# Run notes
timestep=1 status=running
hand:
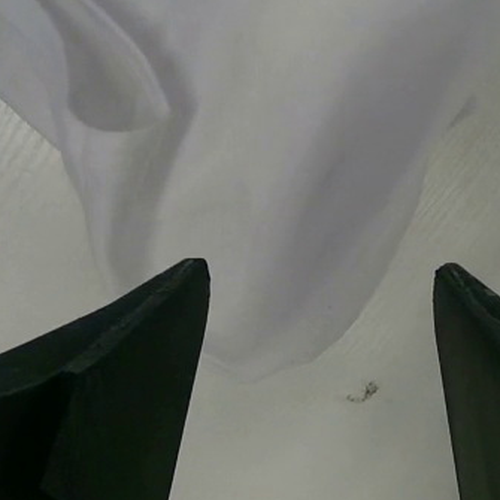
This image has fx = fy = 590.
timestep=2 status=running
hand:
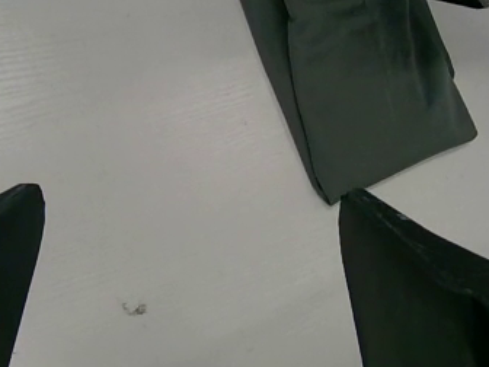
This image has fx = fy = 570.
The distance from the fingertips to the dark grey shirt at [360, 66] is 35.0 centimeters.
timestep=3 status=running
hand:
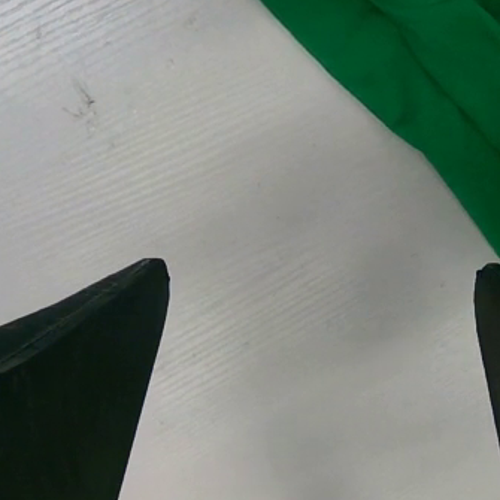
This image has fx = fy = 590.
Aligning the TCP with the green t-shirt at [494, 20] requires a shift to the right.
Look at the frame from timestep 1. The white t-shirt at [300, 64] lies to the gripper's left.
